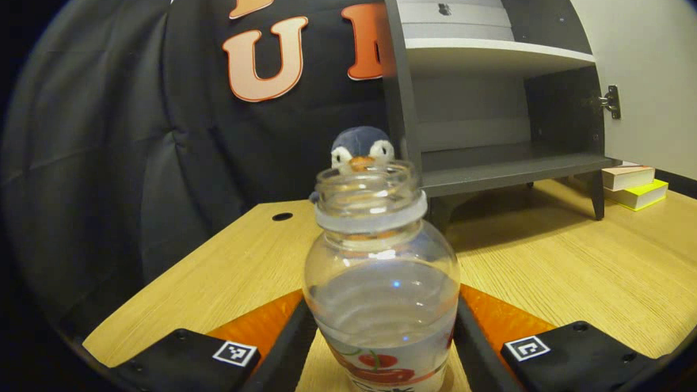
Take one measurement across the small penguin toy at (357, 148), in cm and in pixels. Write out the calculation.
Real size ≈ 9.6 cm
Opposite edges: (331, 157), (389, 138)
Apparent size = √((389 - 331)² + (157 - 138)²) = 61 px
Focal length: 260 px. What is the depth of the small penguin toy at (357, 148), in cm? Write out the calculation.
Distance = focal length × real size / apparent size = 260 × 9.6 / 61 = 40.9 cm
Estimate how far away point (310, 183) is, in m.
0.794
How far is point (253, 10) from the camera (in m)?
0.644
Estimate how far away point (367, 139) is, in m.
0.390
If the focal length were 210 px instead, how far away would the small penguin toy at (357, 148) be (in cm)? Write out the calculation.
Distance = focal length × real size / apparent size = 210 × 9.6 / 61 = 33.0 cm
